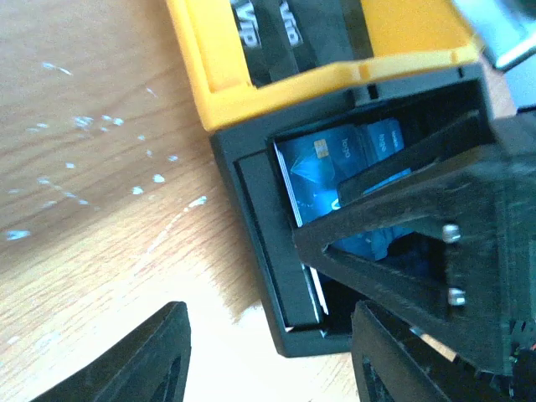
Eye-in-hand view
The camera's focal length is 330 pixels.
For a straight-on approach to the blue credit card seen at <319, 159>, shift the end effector 0.031 m right and 0.011 m up.
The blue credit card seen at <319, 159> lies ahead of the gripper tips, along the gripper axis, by 0.123 m.
